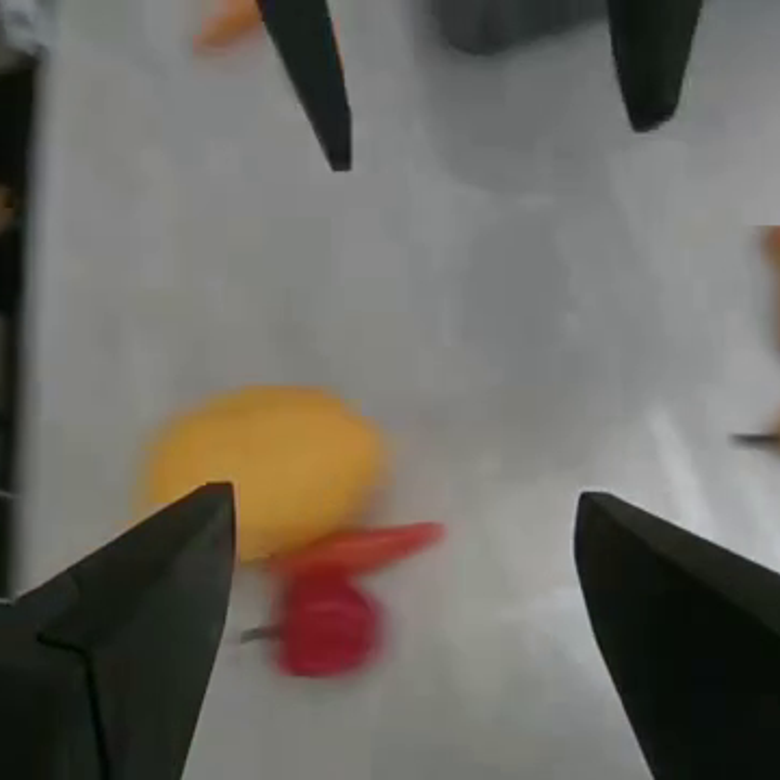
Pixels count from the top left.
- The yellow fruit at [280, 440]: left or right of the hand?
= left
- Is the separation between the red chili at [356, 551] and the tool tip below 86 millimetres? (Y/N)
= N.
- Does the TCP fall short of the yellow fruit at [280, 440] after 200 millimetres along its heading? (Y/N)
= N.
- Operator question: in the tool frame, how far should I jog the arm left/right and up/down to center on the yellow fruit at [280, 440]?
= Left 31 millimetres / down 31 millimetres.
